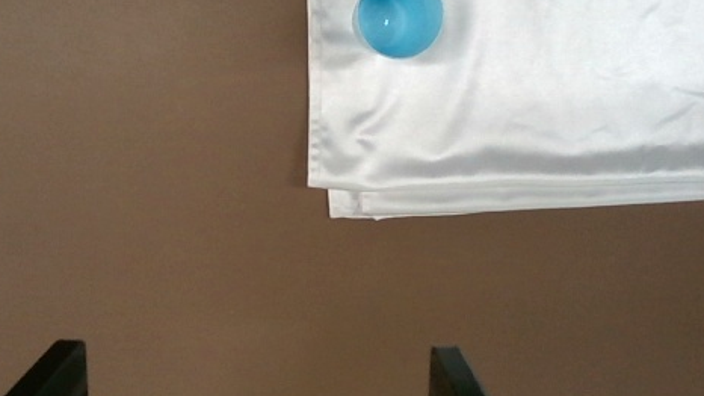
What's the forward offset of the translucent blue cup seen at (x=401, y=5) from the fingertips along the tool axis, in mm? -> About 336 millimeters.
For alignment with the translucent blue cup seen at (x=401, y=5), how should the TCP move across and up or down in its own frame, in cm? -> Right 9.7 centimeters and up 15.5 centimeters.
